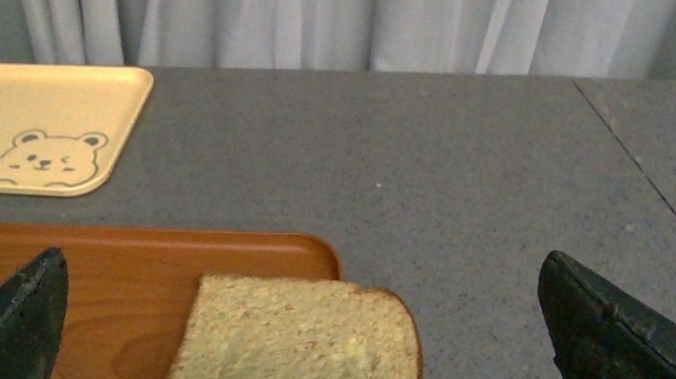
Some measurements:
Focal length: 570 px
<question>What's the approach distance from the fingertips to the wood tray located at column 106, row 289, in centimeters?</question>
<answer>22 centimeters</answer>
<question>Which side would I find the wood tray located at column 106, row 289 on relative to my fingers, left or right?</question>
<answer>left</answer>
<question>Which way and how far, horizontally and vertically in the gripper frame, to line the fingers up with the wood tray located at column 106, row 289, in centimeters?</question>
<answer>12 centimeters left; 23 centimeters down</answer>
